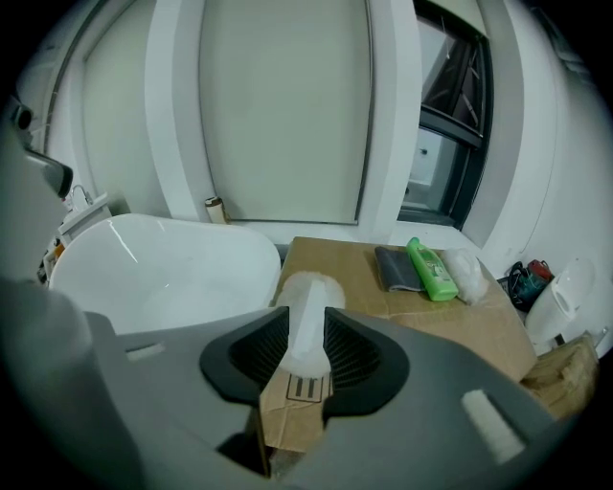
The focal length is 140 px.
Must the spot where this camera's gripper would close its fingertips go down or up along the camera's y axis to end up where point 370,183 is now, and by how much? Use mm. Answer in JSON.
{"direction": "up", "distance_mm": 305}

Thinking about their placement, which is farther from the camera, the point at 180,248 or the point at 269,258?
the point at 180,248

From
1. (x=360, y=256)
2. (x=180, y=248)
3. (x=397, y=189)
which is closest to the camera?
(x=360, y=256)

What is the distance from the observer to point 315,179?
2.145 ft

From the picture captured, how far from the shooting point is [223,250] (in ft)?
2.024

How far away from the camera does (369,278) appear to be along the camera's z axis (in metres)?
0.338

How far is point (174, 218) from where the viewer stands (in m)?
0.640

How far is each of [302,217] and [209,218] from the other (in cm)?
51.5

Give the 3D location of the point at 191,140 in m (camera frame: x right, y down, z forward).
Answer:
(-0.541, -0.471, 0.491)

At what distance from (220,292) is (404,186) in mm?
895

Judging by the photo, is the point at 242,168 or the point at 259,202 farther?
the point at 259,202

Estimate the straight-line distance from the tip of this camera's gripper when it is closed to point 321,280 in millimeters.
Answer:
161

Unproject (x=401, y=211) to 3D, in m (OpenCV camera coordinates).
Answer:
(0.652, -0.192, 0.871)

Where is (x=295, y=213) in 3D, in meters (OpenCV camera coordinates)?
(-0.056, -0.142, 0.769)

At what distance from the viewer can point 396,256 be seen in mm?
357

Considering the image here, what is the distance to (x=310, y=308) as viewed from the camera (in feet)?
0.718

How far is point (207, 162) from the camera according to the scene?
2.068 ft

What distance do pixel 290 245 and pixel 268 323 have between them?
36.5 centimetres

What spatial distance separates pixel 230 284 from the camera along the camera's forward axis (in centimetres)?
61.4

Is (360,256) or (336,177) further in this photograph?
(336,177)

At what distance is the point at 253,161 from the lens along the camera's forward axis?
624 millimetres

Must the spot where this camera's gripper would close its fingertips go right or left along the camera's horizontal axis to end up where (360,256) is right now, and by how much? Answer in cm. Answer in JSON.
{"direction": "right", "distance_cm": 16.5}

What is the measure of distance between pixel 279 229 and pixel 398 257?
58.4 centimetres

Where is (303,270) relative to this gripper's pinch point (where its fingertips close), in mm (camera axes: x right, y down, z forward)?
(0, 23, 252)

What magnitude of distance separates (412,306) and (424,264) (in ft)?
0.402

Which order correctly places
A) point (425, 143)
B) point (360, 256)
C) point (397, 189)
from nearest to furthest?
point (360, 256)
point (397, 189)
point (425, 143)

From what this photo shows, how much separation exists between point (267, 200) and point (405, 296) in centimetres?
71.5
